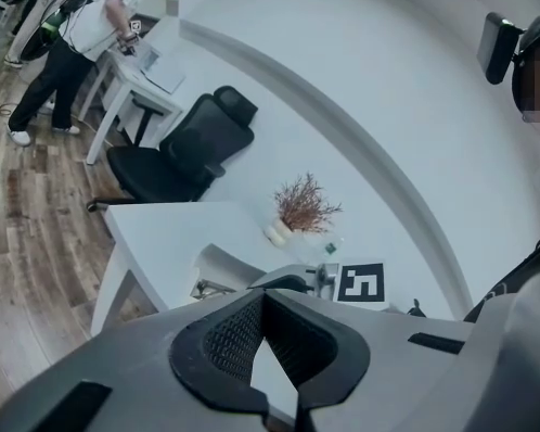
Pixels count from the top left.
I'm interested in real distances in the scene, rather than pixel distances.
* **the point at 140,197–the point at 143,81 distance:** 95 centimeters
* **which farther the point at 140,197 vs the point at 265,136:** the point at 265,136
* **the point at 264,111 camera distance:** 105 centimeters
